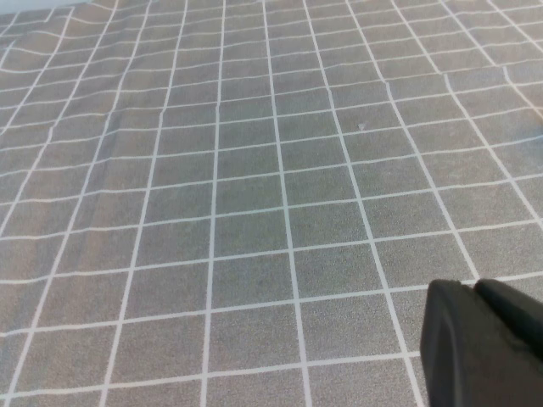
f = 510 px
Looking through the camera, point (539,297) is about 27.3 centimetres away.
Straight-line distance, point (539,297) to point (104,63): 46.2 centimetres.
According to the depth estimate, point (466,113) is 41.3 centimetres from the camera.
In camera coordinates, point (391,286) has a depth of 28.6 centimetres.
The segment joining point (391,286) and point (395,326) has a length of 2.7 centimetres.
